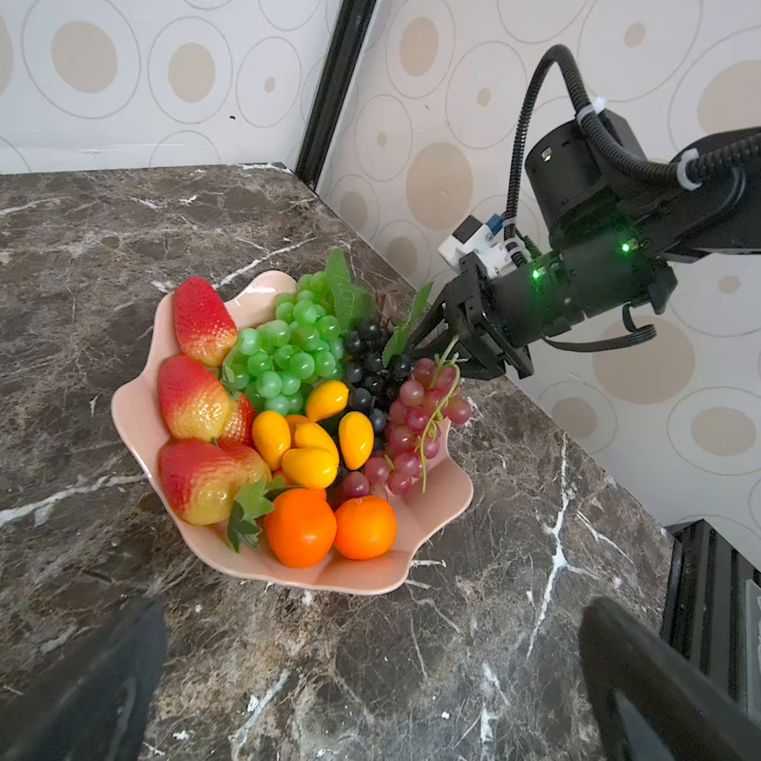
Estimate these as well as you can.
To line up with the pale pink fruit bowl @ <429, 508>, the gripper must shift right.
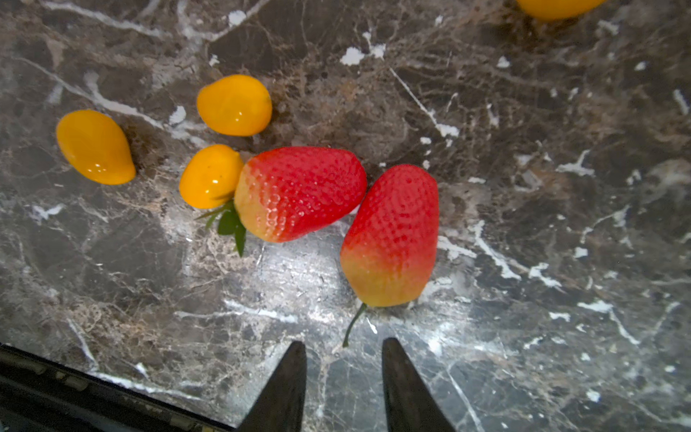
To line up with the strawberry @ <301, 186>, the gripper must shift left.
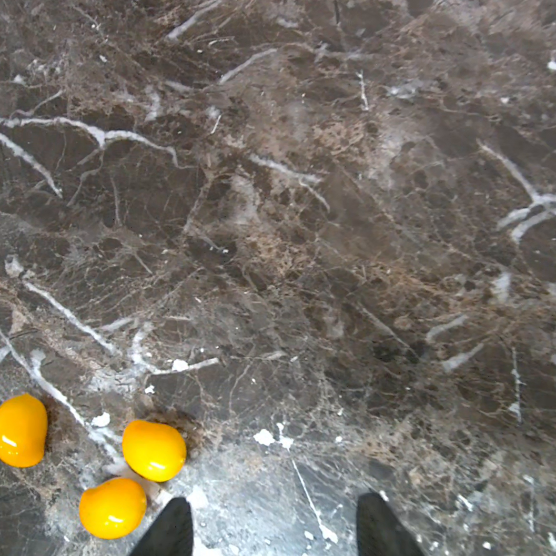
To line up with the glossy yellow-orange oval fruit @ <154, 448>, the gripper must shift left.
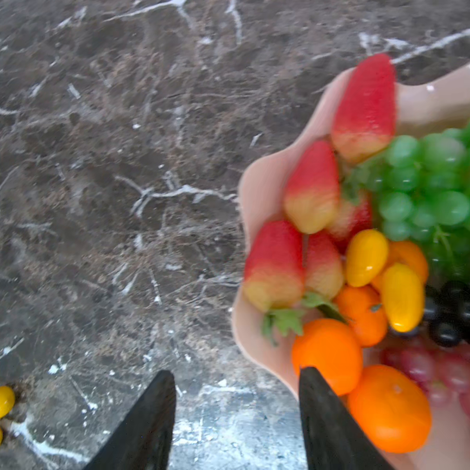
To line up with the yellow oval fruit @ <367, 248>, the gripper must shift right.
